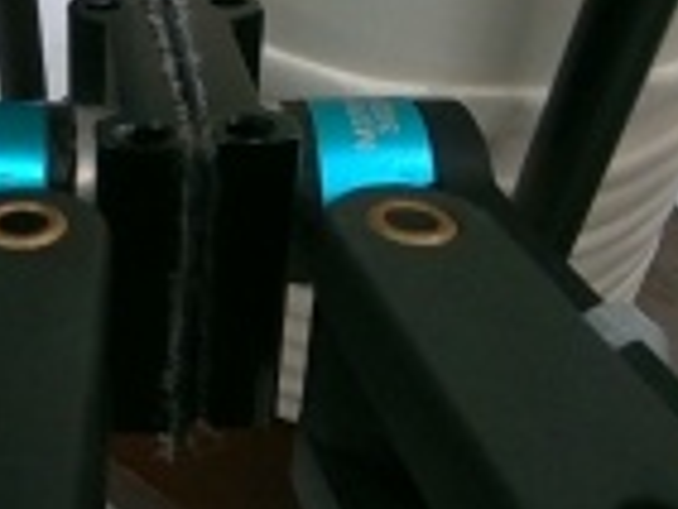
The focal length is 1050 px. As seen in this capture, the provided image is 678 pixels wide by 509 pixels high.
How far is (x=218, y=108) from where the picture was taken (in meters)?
0.073

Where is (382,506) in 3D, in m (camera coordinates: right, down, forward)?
(0.002, 0.016, 0.073)

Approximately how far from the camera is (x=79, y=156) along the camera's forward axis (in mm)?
72

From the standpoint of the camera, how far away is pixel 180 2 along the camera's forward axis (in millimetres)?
86

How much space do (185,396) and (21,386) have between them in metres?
0.032

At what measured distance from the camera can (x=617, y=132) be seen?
0.308ft

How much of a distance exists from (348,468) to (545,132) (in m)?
0.035

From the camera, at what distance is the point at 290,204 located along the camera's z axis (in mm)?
73

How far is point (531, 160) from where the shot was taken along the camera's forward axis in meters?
0.091

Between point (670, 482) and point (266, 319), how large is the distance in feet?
0.109

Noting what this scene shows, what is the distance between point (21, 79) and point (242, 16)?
50 millimetres

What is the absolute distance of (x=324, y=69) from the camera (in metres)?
0.098

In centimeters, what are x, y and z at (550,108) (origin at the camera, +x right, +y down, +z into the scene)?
(1.7, -1.3, 9.4)

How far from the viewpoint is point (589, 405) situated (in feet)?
0.181

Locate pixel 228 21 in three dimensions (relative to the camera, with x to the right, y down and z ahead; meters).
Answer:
(-0.009, -0.019, 0.084)

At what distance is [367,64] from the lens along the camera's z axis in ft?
0.321

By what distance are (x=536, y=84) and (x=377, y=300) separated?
4.5 centimetres
